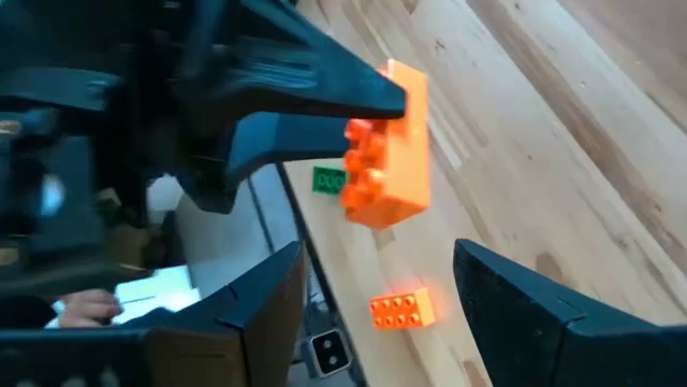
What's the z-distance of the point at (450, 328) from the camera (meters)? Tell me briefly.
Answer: Approximately 0.315 metres.
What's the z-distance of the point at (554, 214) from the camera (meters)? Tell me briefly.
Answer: Approximately 0.248 metres.
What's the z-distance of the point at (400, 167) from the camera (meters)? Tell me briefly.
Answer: Approximately 0.117 metres.
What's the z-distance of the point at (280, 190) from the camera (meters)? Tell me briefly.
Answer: Approximately 0.534 metres.
